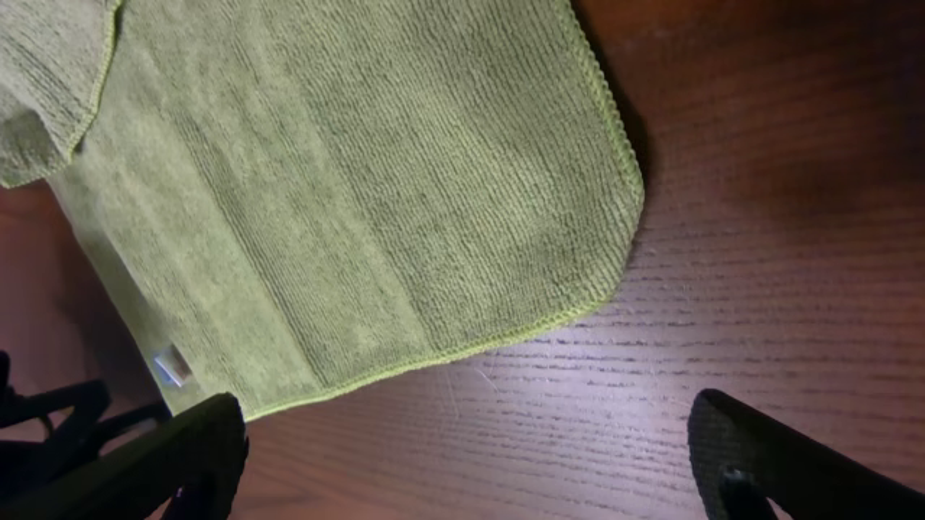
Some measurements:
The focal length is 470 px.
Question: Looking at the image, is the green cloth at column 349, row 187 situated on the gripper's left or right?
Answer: left

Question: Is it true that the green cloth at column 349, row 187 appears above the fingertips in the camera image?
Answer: yes

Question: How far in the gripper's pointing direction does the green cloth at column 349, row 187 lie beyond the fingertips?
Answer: 0.099m

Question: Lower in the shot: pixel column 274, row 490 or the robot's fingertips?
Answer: pixel column 274, row 490

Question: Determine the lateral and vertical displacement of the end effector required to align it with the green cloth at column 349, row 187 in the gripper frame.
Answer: left: 0.042m / up: 0.022m

